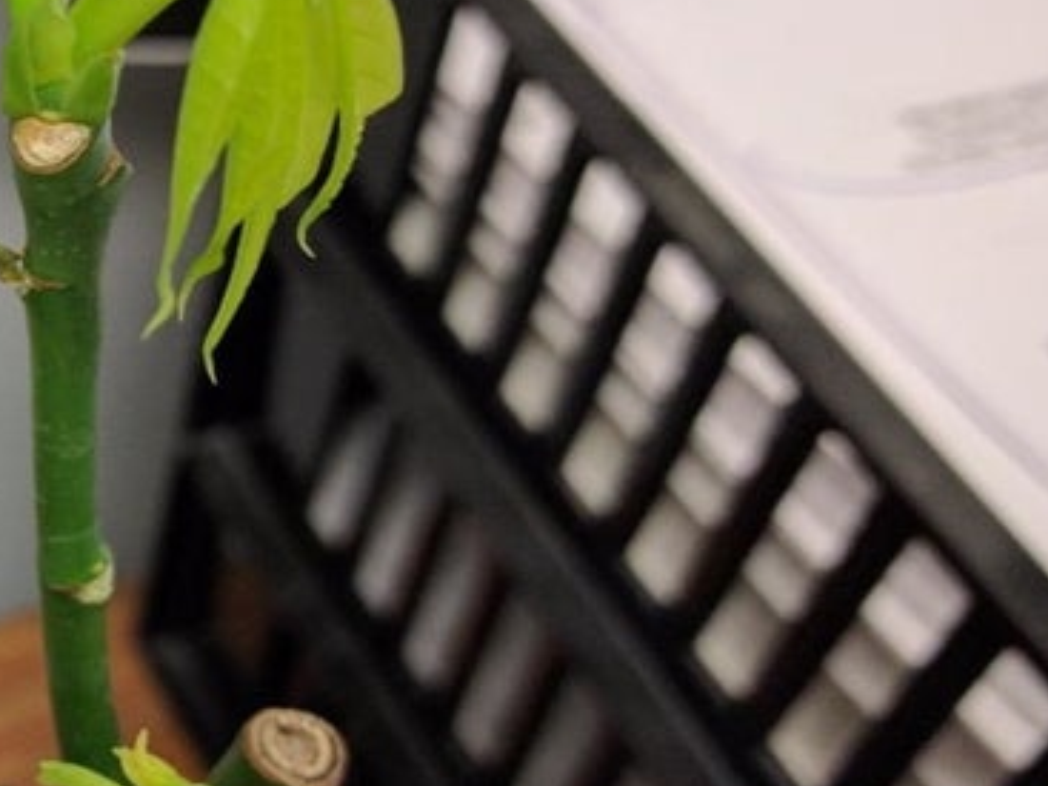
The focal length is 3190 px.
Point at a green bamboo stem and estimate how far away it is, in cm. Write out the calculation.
Location: (69, 415)
Edges: (58, 124), (87, 764)
Size in the image = √((87 - 58)² + (764 - 124)²) = 641 px
Physical size ≈ 7.4 cm
Distance from the camera = focal length × physical size / size in the image = 3190 × 7.4 / 641 = 36.8 cm
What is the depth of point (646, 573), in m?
0.556
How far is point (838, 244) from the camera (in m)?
0.519
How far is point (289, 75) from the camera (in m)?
0.305
